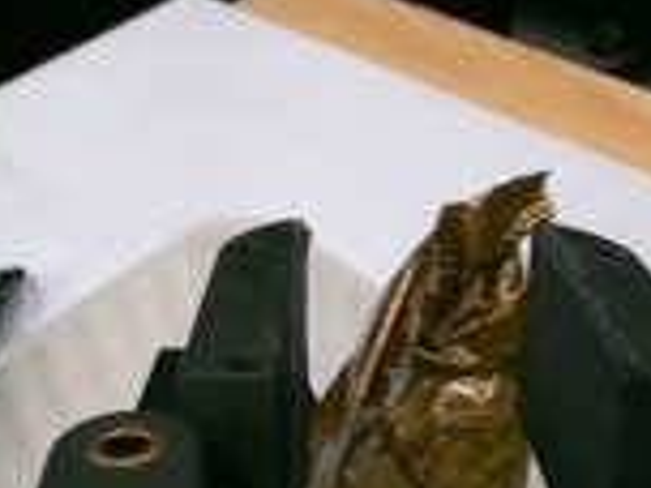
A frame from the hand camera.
- camera range gap the spot at (x=336, y=10) over the spot at (x=631, y=468): 53 cm
- depth reading for the spot at (x=70, y=79): 54 cm
- line length the spot at (x=430, y=181) to the spot at (x=361, y=53): 16 cm
- the spot at (x=79, y=344) depth value: 26 cm
